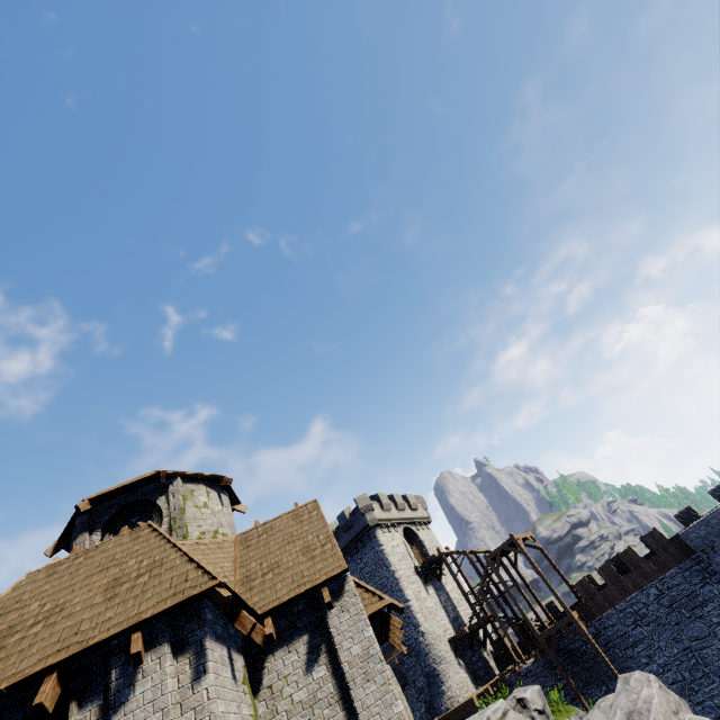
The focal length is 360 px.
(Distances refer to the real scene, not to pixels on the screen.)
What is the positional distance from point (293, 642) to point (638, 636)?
26.8m

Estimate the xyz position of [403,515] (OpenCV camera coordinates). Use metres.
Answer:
(4.68, 16.85, 38.94)

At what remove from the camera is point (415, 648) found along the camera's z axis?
29.2 meters

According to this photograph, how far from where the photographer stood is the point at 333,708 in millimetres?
8219

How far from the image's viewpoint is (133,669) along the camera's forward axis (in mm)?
6363

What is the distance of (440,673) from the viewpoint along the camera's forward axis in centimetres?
2739

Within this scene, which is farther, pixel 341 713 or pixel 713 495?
pixel 713 495

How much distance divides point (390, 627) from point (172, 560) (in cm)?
700

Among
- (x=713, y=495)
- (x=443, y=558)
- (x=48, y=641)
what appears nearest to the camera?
(x=48, y=641)

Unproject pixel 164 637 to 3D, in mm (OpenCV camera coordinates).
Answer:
(-3622, 5145, 6680)

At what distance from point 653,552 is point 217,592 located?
108 feet

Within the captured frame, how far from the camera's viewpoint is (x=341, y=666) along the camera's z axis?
859 cm

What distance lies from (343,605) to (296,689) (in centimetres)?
194

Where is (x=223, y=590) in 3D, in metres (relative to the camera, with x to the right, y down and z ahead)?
(-2.62, 4.40, 6.89)

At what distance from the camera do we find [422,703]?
90.9 ft

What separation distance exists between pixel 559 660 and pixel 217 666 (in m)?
29.4

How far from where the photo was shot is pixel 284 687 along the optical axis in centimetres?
850

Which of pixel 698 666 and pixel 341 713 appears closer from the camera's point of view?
pixel 341 713

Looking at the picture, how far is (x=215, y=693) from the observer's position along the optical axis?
20.9 feet

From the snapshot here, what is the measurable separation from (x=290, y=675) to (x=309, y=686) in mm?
524

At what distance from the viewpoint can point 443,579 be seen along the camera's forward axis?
117 feet

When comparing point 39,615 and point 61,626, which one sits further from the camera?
point 39,615

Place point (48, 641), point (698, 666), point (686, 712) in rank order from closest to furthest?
point (686, 712)
point (48, 641)
point (698, 666)
